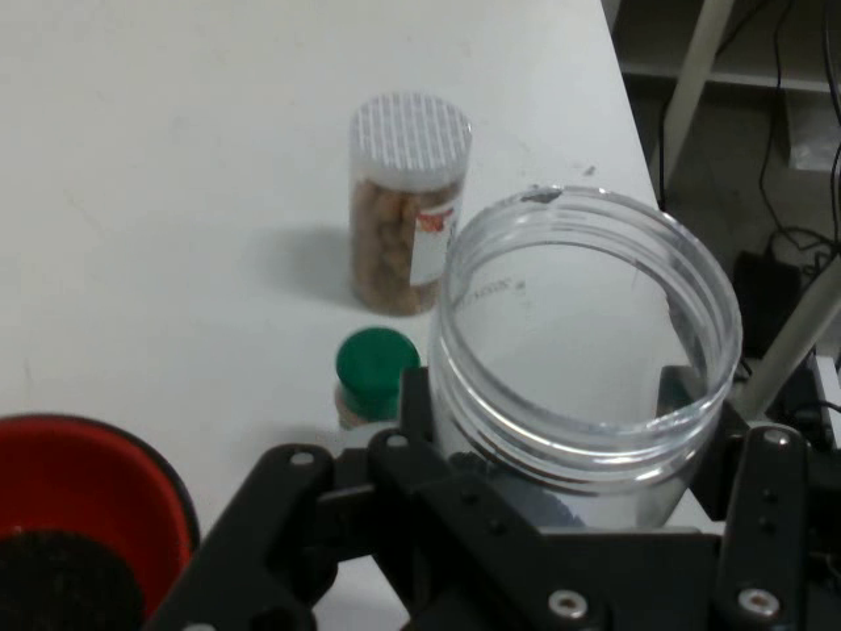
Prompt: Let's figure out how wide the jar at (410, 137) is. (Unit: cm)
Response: Just about 6.1 centimeters.

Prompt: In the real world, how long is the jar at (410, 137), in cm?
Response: It's 12.8 centimeters long.

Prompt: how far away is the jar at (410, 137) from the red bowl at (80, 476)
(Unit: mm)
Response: roughly 226 millimeters

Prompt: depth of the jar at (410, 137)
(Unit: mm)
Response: The depth is 409 millimeters.

